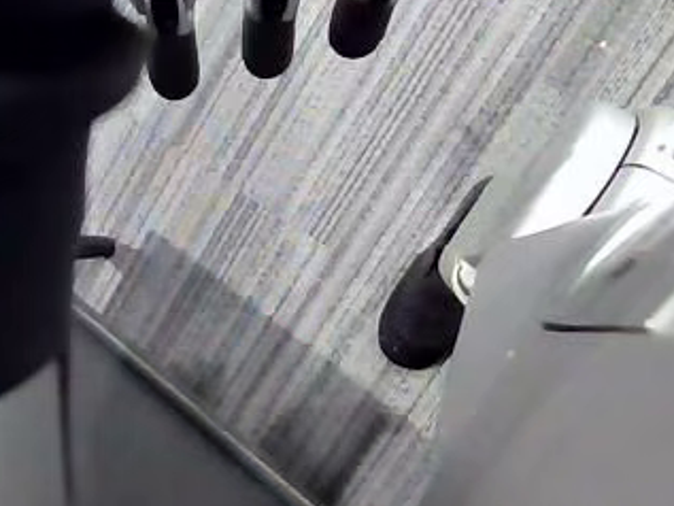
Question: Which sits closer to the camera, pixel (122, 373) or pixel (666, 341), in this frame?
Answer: Pixel (666, 341)

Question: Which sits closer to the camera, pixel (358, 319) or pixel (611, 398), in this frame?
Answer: Pixel (611, 398)

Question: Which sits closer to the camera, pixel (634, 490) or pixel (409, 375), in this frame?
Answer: Pixel (634, 490)

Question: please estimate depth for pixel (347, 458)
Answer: About 66.3 cm

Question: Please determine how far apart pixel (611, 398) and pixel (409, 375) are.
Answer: About 53.1 cm

